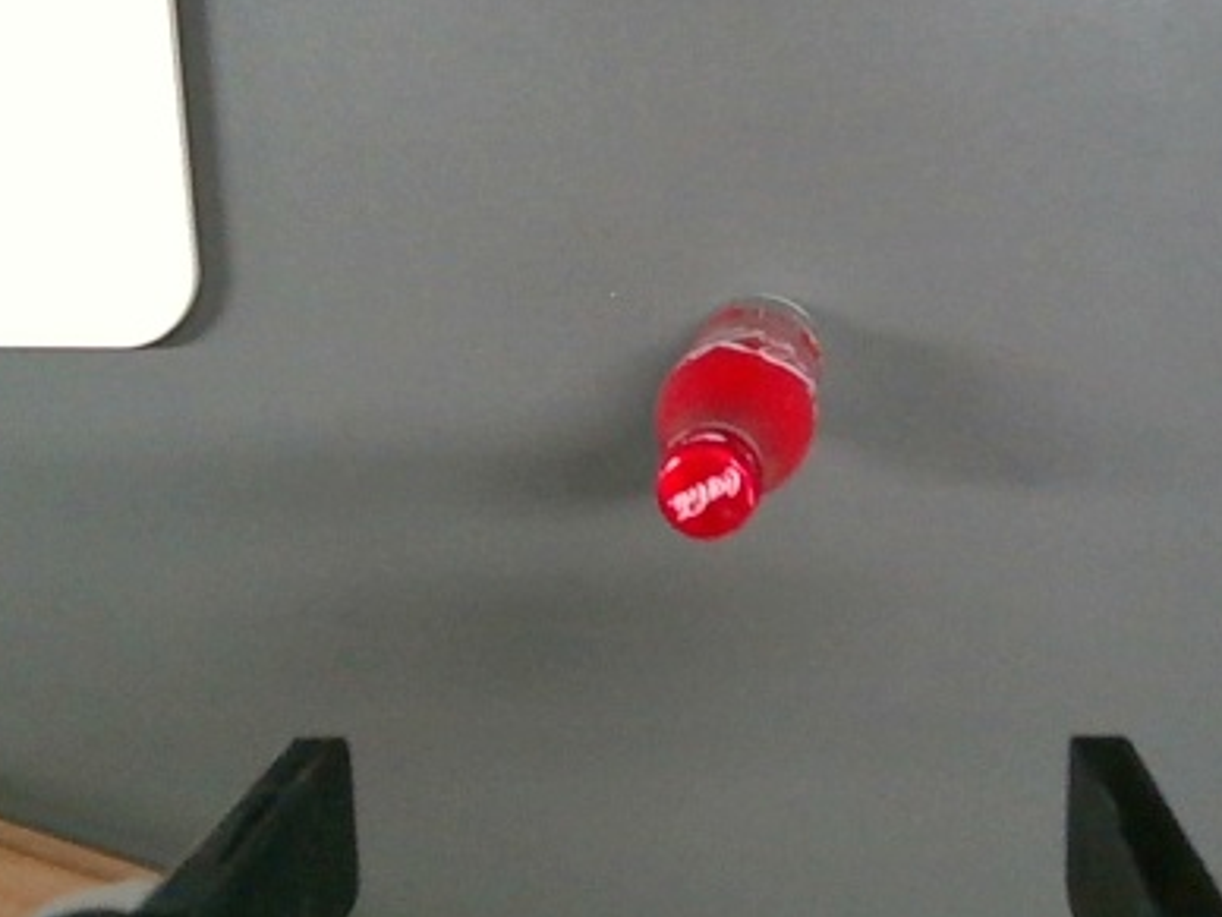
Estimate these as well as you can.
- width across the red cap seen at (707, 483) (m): 0.027
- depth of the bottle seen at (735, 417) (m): 0.350
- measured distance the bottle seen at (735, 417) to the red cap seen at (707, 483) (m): 0.034
